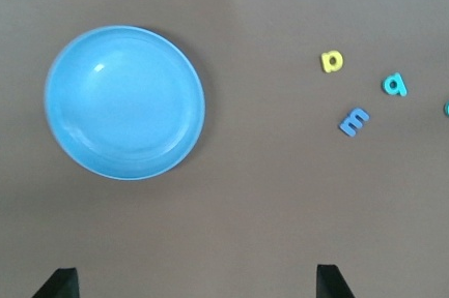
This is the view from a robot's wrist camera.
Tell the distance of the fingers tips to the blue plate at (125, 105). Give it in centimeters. Estimated at 38.7 cm.
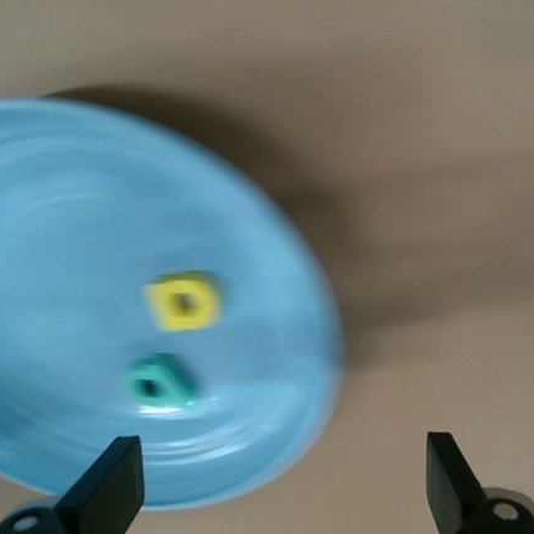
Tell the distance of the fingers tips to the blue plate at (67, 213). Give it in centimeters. Estimated at 12.2 cm.
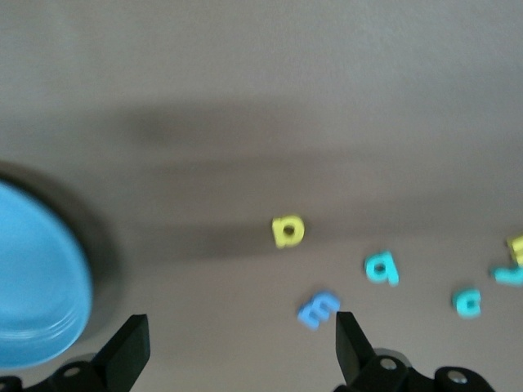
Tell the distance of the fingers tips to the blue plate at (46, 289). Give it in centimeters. Estimated at 23.0 cm.
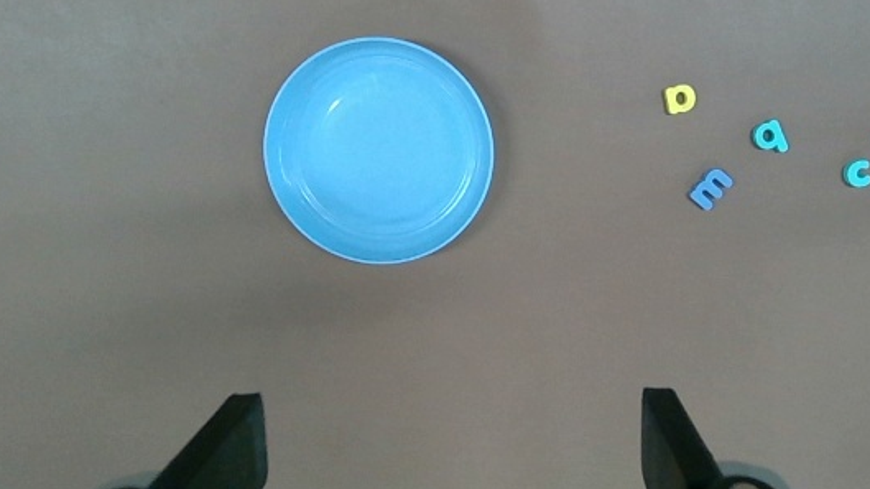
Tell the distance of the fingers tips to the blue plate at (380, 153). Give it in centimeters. Estimated at 42.0 cm.
